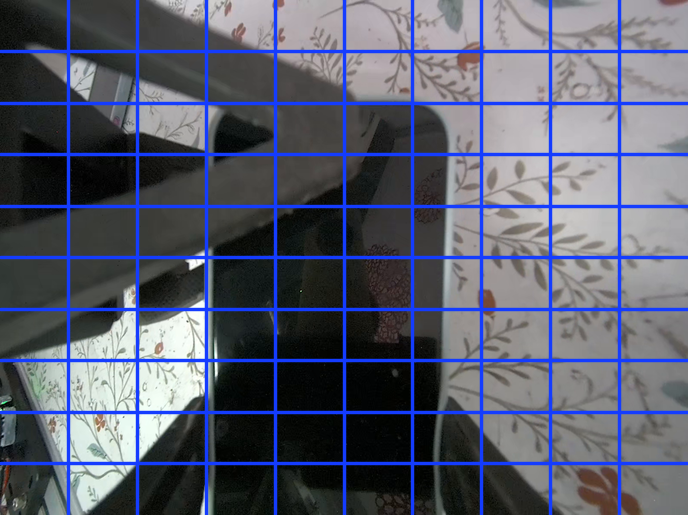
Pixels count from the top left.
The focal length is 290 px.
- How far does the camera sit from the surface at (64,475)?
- About 0.246 m
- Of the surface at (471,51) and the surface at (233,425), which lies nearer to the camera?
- The surface at (233,425)
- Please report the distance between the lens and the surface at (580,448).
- About 0.102 m
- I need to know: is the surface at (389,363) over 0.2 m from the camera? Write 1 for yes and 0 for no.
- 0
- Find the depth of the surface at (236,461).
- About 0.084 m
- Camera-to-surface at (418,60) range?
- About 0.143 m
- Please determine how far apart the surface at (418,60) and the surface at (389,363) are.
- About 0.135 m
